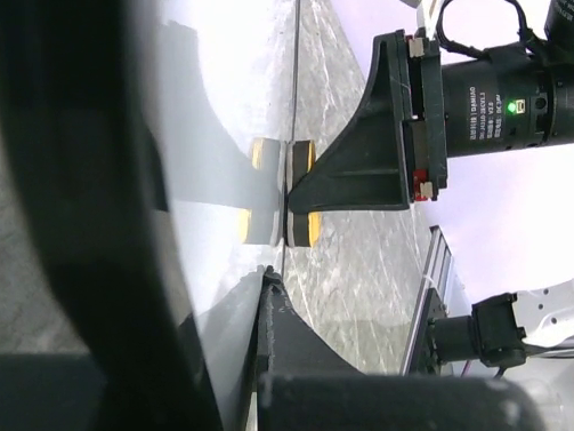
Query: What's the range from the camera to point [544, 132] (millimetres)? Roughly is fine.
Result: 256 mm.
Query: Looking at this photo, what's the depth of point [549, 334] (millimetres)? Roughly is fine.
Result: 543 mm.
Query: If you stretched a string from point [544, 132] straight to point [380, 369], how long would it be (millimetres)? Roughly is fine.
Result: 349 mm.
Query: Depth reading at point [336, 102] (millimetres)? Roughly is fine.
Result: 628 mm.
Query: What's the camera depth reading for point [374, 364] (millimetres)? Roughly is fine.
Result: 512 mm.
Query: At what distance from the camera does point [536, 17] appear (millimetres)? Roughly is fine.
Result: 689 mm.
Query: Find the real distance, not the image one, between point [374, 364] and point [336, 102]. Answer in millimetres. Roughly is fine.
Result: 348 mm.
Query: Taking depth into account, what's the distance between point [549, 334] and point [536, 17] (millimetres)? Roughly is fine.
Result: 467 mm.
